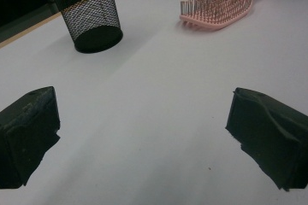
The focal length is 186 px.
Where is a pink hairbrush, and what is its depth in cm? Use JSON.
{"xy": [217, 13], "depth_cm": 27.0}
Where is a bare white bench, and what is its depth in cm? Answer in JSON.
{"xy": [151, 106], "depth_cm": 18.3}
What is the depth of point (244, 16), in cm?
28.2
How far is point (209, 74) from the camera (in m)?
0.202
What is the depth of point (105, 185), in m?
0.135
